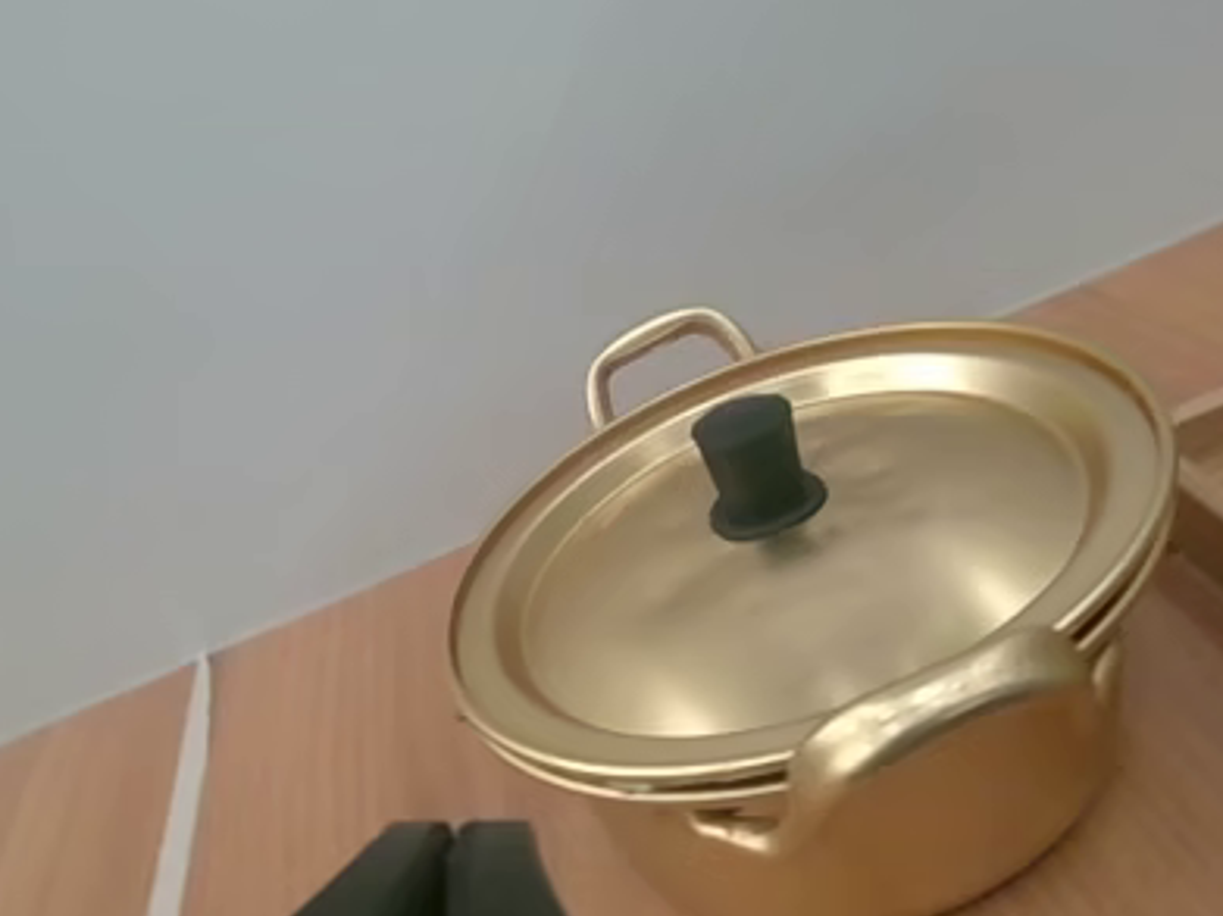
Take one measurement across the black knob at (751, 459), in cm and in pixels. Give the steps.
Actual size ≈ 3.2 cm
Edge pixels: (732, 401), (778, 537)
Size in the image = √((778 - 732)² + (537 - 401)²) = 144 px
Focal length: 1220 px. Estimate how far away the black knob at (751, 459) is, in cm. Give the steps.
Distance from the camera = focal length · actual size / size in the image = 1220 · 3.2 / 144 = 27.1 cm
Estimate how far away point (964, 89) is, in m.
0.443
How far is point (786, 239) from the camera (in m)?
0.460
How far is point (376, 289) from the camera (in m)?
0.445
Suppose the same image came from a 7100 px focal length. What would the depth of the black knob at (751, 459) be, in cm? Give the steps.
Distance from the camera = focal length · actual size / size in the image = 7100 · 3.2 / 144 = 157.8 cm
